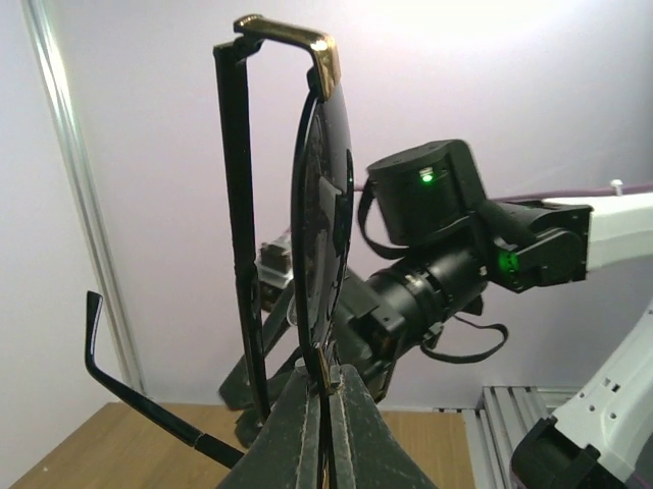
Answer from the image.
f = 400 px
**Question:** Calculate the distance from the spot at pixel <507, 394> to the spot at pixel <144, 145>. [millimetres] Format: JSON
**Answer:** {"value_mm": 792}

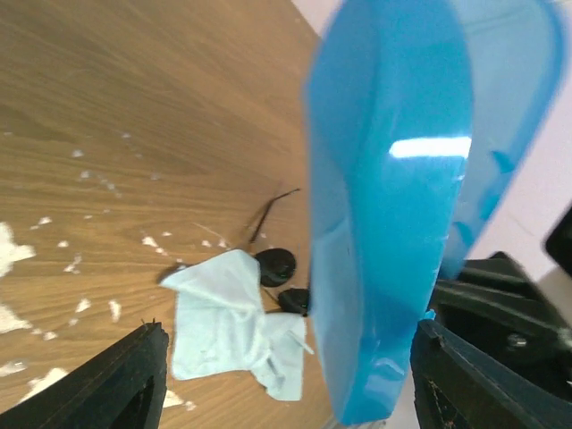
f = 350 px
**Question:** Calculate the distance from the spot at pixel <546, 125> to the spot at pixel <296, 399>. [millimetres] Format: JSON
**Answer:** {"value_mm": 651}

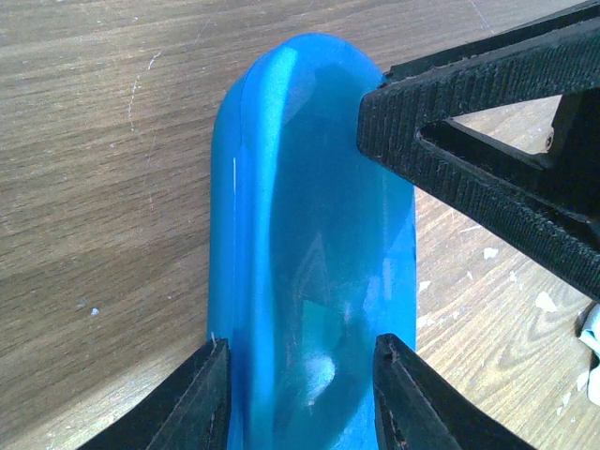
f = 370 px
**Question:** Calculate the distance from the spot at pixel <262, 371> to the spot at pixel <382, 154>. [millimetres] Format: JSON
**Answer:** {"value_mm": 61}

